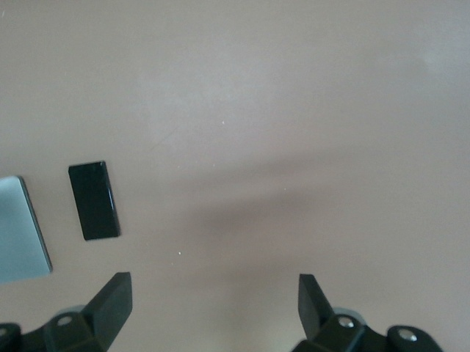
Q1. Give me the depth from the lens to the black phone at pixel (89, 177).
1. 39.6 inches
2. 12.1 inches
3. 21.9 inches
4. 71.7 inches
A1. 3. 21.9 inches

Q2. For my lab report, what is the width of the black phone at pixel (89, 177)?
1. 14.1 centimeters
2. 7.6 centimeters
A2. 2. 7.6 centimeters

